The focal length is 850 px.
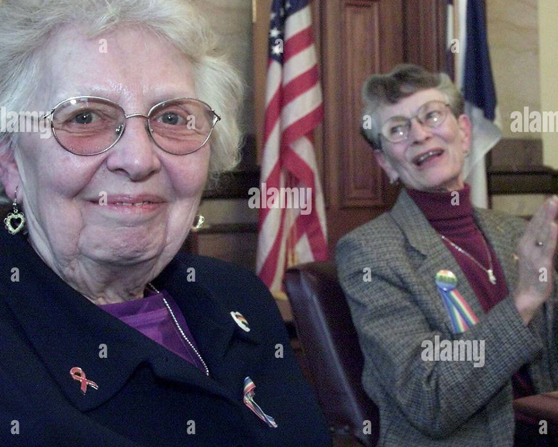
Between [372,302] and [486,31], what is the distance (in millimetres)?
3023

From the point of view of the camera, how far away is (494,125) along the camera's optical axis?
4.52 m

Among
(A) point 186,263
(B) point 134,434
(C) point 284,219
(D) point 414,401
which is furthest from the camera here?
(C) point 284,219

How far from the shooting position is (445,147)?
2.43 m

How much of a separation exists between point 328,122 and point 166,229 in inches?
148

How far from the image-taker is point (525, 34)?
5.22 metres

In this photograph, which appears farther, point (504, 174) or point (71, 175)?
point (504, 174)

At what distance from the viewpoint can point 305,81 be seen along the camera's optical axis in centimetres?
415

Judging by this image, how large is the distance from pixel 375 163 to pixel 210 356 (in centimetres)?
385

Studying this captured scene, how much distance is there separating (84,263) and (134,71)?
291mm

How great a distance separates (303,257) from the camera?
159 inches

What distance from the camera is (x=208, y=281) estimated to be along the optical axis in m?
1.54

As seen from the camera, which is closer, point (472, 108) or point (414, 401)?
point (414, 401)

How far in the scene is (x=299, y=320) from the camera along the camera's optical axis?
219 cm

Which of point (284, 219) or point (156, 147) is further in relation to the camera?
point (284, 219)

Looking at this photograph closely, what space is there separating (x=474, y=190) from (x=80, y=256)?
3583 millimetres

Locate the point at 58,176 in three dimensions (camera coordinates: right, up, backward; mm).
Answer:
(-312, 66, -1203)

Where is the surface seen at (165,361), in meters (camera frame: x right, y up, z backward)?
(-0.16, -0.20, -1.20)

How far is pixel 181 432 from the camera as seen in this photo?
1.20 meters

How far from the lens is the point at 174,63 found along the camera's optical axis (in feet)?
4.25

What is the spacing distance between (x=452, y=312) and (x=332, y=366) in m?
0.33

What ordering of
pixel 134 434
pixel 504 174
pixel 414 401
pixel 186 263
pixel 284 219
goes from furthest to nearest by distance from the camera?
pixel 504 174
pixel 284 219
pixel 414 401
pixel 186 263
pixel 134 434

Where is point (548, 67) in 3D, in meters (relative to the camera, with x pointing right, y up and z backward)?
(1.80, 1.04, -5.66)
